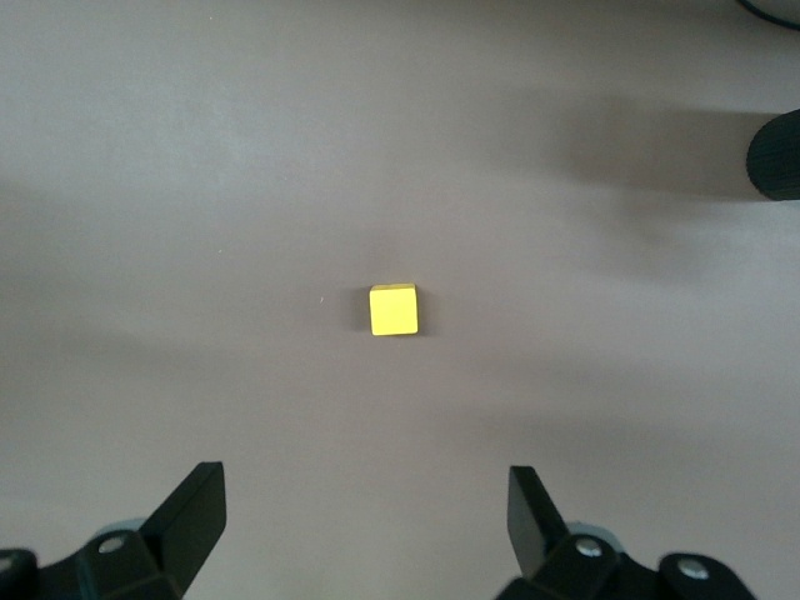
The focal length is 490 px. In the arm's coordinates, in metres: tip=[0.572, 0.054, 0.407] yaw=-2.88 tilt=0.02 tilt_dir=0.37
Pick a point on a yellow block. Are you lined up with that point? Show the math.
Yellow block: pixel (393, 303)
Where the gripper would land: (396, 318)
Offset right in the picture ≈ -0.004 m
Offset up in the picture ≈ 0.017 m
Picture right, in the arm's axes = (cos(yaw), sin(yaw)) = (cos(-2.88), sin(-2.88)) = (-0.966, -0.259)
Picture up, in the arm's axes = (-sin(yaw), cos(yaw)) = (0.259, -0.966)
Move = offset right × picture right + offset up × picture up = -0.004 × (-0.966, -0.259) + 0.017 × (0.259, -0.966) = (0.008, -0.015) m
Target = tip + move = (0.572, 0.054) + (0.008, -0.015) = (0.580, 0.039) m
Length of the move = √(0.008² + (-0.015)²) = 0.017 m
Lined up (within 0.02 m)? 0.017 < 0.02, so yes
